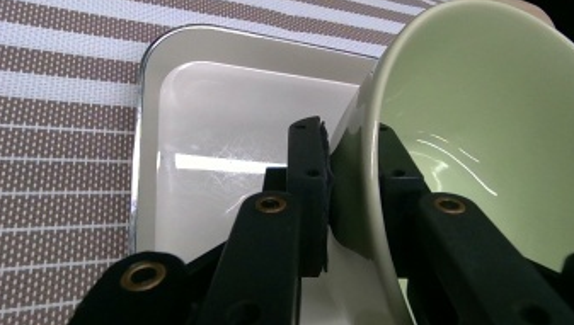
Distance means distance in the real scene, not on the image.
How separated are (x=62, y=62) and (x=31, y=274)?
83mm

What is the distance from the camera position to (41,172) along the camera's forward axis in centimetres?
13.9

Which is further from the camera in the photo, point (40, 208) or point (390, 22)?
point (390, 22)

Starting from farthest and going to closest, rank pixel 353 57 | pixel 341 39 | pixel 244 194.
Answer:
pixel 341 39 > pixel 353 57 > pixel 244 194

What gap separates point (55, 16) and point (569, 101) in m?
0.202

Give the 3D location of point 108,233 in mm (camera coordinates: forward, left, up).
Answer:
(140, 65, -26)

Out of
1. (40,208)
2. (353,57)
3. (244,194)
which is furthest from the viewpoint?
(353,57)

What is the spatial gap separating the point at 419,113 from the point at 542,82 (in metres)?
0.043

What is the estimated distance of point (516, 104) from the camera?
0.421ft

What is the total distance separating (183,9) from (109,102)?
0.207 feet

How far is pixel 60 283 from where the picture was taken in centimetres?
13.0

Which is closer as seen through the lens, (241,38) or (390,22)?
(241,38)

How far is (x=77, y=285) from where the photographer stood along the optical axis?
0.131m

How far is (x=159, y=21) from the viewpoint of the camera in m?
0.179

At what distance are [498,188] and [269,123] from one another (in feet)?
0.342

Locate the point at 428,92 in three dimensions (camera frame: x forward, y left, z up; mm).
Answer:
(133, -53, 26)

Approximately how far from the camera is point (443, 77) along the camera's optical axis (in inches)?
4.98

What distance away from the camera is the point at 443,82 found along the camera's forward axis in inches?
5.07

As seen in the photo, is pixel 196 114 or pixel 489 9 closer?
pixel 489 9

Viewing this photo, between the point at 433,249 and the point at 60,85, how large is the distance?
0.153 meters

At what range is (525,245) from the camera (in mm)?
144

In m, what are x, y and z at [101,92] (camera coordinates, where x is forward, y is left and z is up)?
(0.157, 0.076, 0.029)

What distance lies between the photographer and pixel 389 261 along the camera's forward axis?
0.068 metres
